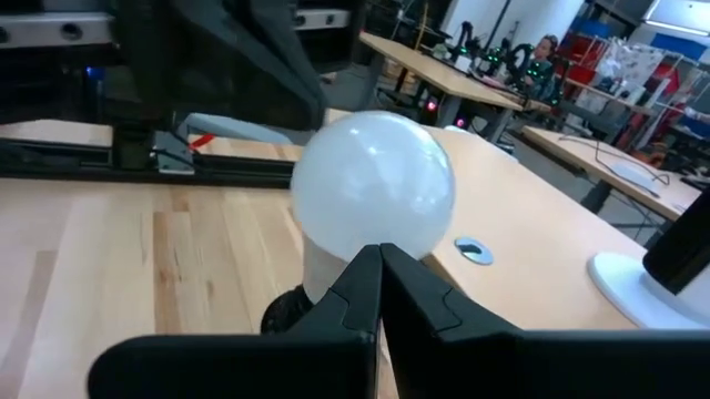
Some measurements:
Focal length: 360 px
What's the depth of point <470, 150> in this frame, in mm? roughly 1227 millimeters
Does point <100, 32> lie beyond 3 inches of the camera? yes
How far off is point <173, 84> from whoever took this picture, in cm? roughly 14.6 centimeters
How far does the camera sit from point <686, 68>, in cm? roughly 385.0 centimeters
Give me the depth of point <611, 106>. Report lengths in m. roughly 3.874 meters
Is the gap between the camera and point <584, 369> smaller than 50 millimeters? yes
